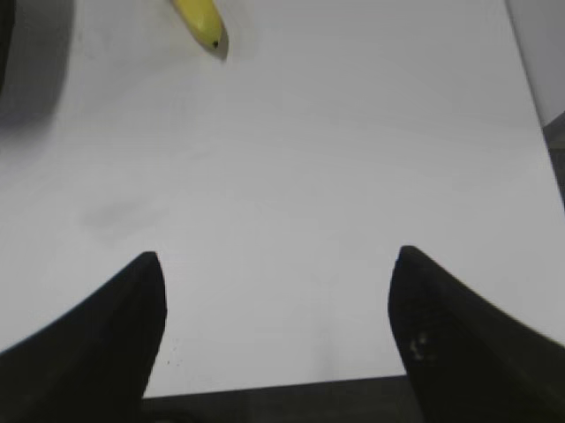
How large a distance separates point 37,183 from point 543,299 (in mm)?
429

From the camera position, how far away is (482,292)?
352 mm

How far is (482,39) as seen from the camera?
448mm

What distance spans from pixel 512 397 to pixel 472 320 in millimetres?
19

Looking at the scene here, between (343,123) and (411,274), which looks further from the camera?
(343,123)

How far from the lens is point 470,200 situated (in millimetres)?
382

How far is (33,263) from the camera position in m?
0.347

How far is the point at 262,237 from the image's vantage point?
0.362 meters

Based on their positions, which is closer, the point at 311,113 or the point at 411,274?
the point at 411,274

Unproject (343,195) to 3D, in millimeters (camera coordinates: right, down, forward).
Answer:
(52, 0, 379)

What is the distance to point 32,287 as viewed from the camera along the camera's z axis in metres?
0.339

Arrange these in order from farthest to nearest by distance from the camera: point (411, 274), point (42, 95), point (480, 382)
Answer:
point (42, 95)
point (411, 274)
point (480, 382)

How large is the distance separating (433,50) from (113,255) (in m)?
0.359

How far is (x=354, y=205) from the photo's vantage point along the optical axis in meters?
0.375

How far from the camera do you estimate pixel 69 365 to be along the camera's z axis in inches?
2.74

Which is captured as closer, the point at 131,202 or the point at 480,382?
the point at 480,382

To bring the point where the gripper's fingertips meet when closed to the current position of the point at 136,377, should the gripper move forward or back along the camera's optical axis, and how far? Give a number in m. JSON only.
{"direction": "back", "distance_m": 0.021}

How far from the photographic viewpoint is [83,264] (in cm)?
34.7

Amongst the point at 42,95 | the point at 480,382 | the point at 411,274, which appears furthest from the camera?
the point at 42,95

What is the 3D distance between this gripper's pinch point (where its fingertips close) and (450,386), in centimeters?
5.0

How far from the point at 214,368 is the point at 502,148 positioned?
316 millimetres

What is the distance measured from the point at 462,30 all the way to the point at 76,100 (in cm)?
38.8

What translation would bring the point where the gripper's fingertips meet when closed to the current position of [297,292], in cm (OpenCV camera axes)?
(1.2, 5.2, 22.4)

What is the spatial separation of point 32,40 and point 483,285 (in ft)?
1.541

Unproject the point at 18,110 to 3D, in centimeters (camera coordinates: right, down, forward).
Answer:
(-24.1, -7.7, 39.7)

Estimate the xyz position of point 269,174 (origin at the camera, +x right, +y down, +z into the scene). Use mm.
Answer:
(-13, -18, 383)

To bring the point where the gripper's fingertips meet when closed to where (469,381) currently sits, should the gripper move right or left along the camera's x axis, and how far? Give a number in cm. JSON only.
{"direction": "right", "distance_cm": 3.4}
